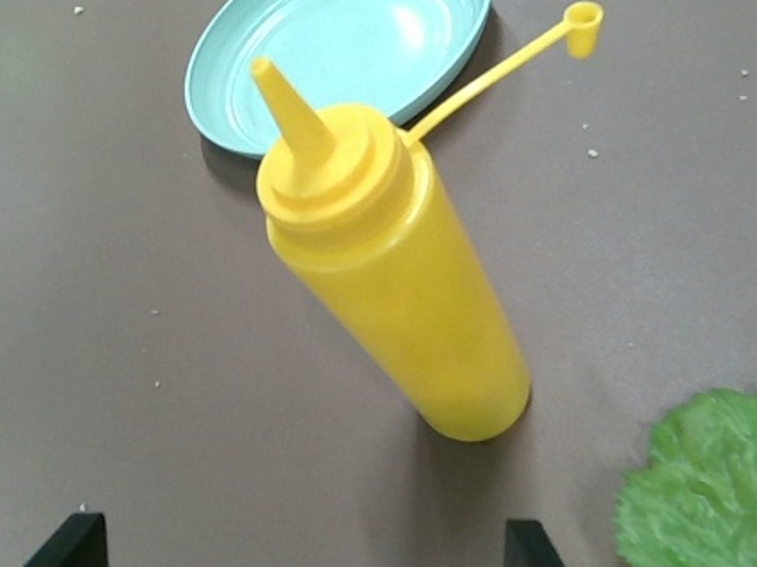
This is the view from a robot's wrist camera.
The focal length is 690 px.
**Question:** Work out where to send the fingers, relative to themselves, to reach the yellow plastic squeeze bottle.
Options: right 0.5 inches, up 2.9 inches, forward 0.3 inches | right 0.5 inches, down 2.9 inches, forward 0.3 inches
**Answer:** right 0.5 inches, up 2.9 inches, forward 0.3 inches

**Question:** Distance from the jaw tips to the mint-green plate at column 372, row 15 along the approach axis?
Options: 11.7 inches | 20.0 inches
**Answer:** 11.7 inches

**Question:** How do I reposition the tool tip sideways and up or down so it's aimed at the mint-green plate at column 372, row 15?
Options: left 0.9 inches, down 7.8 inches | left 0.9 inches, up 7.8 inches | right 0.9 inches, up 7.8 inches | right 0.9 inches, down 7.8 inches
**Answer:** right 0.9 inches, up 7.8 inches

